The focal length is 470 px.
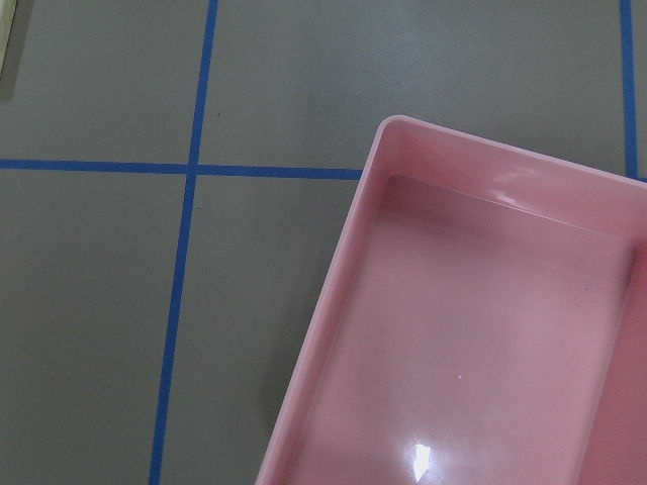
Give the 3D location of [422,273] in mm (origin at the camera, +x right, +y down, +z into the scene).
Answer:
(85, 28, 410)

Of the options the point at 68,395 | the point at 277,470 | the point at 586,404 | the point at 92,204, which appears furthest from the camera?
the point at 92,204

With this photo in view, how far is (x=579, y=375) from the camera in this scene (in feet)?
1.257

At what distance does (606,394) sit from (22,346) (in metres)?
0.523

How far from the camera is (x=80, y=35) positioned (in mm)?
497

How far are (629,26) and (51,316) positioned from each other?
1.997 ft

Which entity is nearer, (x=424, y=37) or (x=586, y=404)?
(x=586, y=404)

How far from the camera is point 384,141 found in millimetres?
349

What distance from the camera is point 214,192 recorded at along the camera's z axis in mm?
450

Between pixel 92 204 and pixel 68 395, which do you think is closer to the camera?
pixel 68 395

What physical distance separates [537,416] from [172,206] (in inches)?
14.72

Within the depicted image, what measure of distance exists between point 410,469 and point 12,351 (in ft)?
1.268

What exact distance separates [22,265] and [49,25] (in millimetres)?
261

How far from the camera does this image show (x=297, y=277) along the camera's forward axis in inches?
16.82

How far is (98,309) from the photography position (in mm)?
446

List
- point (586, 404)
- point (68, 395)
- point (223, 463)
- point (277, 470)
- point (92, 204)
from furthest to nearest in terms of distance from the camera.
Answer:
point (92, 204), point (68, 395), point (223, 463), point (586, 404), point (277, 470)

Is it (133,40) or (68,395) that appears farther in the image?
(133,40)

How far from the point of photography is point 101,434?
0.426 metres

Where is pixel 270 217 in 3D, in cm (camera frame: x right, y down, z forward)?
(-5.1, -2.2, 44.0)

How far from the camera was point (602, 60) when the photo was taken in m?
0.426

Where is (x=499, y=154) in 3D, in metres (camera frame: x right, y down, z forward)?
(0.125, -0.062, 0.335)

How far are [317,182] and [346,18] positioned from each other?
17.0cm

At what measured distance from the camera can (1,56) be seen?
49.9 centimetres
